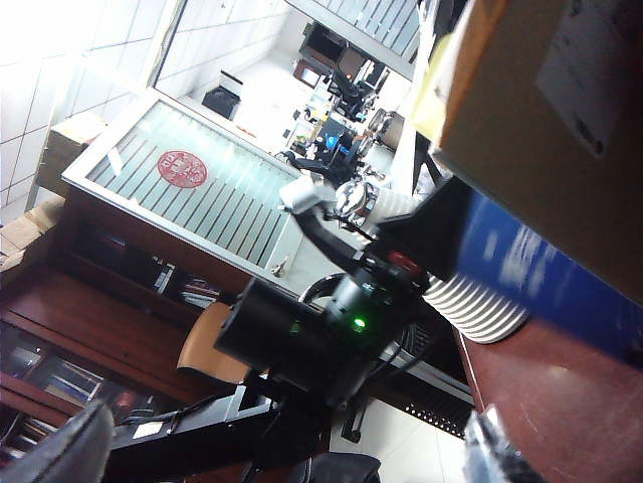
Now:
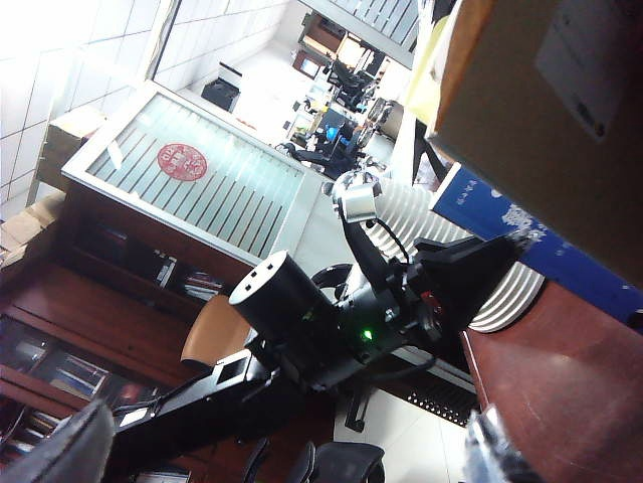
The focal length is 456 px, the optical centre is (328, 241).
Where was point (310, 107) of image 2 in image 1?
[310, 116]
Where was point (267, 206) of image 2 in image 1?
[266, 214]
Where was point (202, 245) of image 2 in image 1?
[200, 252]
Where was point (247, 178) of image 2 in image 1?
[247, 186]
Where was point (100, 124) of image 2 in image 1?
[101, 130]
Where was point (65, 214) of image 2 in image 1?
[64, 220]
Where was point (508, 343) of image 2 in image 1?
[507, 355]
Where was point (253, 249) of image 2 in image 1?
[252, 256]
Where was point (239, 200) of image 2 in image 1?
[238, 208]
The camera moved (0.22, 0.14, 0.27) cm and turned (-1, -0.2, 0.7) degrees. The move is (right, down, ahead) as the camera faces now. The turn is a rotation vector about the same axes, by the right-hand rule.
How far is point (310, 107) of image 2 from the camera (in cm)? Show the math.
Match in image 1: (310, 116)
Lens distortion: small
Corrected for the turn = (310, 116) rotated by (1, 0.2, -0.7) degrees = (310, 108)
Shift in y = 108 - 107 = 1 px, too small to triangulate
Depth by eye ~ 439.1 cm
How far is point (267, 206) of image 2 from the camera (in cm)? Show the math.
Match in image 1: (266, 214)
Lens distortion: small
Corrected for the turn = (266, 214) rotated by (1, 0.2, -0.7) degrees = (267, 207)
Shift in y = 207 - 206 = 1 px, too small to triangulate
Depth by eye ~ 259.4 cm
